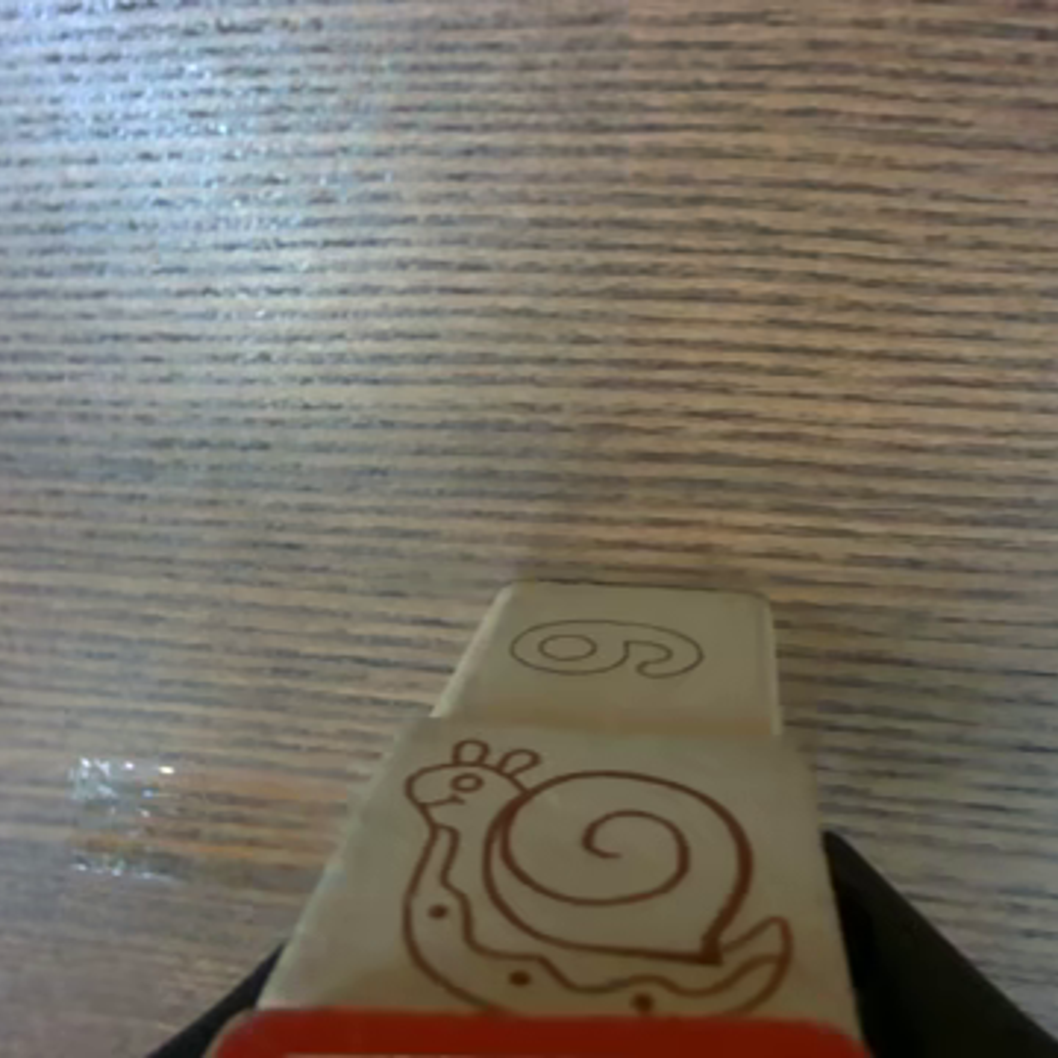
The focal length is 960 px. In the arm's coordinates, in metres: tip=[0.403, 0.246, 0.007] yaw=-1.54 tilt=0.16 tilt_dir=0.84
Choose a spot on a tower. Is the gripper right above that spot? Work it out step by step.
Tower: at (592, 853)
Going straight down, the gripper lands at: (639, 767)
Gap right in the image ≈ 0.001 m
Gap up in the image ≈ 0.022 m (as if seen from straight overhead; perspective puts the point's pixel below the landing spot)
Image right, in the arm's axes = (cos(yaw), sin(yaw)) = (cos(-1.54), sin(-1.54)) = (0.031, -1.000)
Image up, in the arm's axes = (-sin(yaw), cos(yaw)) = (1.000, 0.031)
Move = gap right × image right + gap up × image up = 0.001 × (0.031, -1.000) + 0.022 × (1.000, 0.031) = (0.022, 0.000) m
Goal = tip + move = (0.403, 0.246) + (0.022, 0.000) = (0.425, 0.246) m
Length of the move = √(0.022² + 0.000²) = 0.022 m
Lined up (within 0.02 m)? 0.022 ≥ 0.02, so no
